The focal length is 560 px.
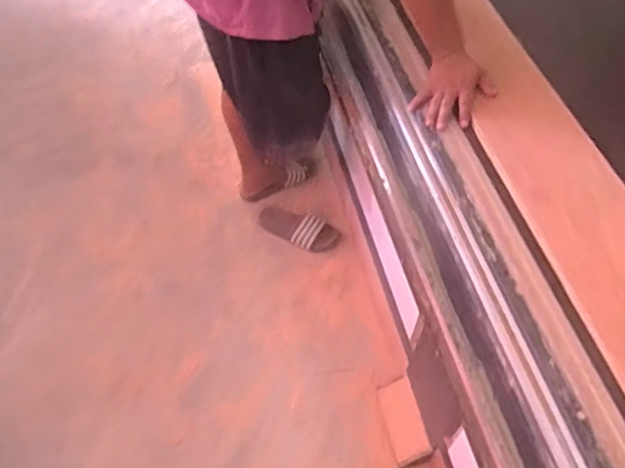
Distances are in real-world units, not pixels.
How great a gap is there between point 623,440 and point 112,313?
51.52 inches

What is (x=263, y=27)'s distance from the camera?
1.177 metres

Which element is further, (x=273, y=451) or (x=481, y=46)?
(x=273, y=451)

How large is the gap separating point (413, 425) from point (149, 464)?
26.32 inches

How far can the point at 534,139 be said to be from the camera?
1.010 m

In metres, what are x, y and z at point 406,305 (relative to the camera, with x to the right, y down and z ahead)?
(0.232, 0.175, 1.377)

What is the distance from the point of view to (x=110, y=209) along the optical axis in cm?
177.8

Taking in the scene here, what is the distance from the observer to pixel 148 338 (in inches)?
61.50

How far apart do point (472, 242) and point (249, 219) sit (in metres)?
0.991

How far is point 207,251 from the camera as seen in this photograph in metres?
1.736

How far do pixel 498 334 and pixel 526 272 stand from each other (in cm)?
10.9

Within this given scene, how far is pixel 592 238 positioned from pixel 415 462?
0.707m

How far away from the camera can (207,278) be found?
169.1 centimetres

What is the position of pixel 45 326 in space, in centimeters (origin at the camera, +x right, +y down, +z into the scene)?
(-75.7, 26.3, 156.6)

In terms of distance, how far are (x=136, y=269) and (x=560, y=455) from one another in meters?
1.273

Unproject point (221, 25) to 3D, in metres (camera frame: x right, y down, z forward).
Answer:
(-0.190, -0.435, 1.152)

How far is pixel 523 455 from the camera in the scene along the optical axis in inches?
32.57

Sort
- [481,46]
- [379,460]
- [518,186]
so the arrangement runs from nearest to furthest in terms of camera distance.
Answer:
1. [518,186]
2. [481,46]
3. [379,460]

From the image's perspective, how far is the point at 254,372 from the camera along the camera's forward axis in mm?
1525

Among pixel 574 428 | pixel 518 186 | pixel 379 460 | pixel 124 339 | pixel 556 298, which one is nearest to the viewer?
pixel 574 428

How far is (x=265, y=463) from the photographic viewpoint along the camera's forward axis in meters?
1.396

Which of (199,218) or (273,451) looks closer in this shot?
(273,451)

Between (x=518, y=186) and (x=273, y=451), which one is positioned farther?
(x=273, y=451)
